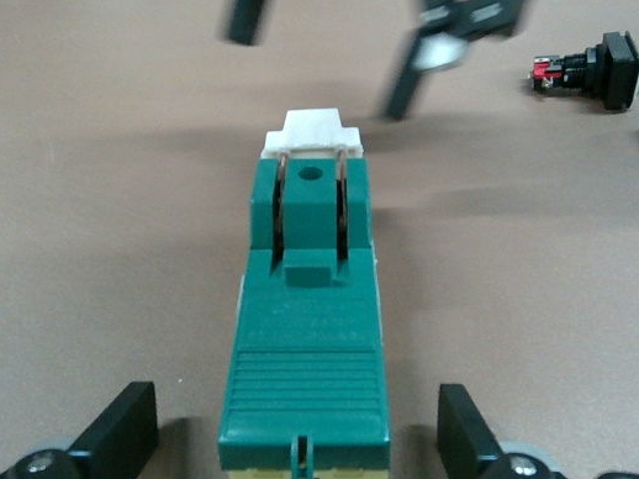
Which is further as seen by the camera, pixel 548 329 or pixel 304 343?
pixel 548 329

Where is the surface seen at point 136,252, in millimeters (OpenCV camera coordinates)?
(-82, 6, 216)

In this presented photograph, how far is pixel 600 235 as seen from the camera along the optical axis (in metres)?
0.215

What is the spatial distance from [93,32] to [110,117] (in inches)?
7.20

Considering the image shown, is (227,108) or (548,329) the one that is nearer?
(548,329)

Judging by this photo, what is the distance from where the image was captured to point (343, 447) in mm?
117

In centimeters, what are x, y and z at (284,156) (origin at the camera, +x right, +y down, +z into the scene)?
(-1.3, -3.2, 18.4)

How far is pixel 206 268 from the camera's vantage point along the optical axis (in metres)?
0.207

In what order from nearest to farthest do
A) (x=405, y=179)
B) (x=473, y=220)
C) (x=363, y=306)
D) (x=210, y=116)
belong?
(x=363, y=306)
(x=473, y=220)
(x=405, y=179)
(x=210, y=116)

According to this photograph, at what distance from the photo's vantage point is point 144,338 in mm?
179

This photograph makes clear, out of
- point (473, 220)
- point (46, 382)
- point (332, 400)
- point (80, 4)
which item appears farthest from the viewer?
point (80, 4)

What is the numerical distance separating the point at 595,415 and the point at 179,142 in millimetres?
246

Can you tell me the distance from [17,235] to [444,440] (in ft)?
0.684

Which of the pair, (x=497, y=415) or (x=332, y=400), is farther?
(x=497, y=415)

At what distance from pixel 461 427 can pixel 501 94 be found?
26.3 cm

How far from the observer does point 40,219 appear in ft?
0.771

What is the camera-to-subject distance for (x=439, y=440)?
14.6 cm

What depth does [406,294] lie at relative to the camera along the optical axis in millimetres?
192

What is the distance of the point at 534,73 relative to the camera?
12.66 inches

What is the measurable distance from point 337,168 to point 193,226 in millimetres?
85

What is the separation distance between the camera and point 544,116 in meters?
0.298

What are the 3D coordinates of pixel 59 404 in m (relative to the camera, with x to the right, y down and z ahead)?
(-0.087, 0.055, 0.160)

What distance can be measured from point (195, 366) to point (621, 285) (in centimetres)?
17.0
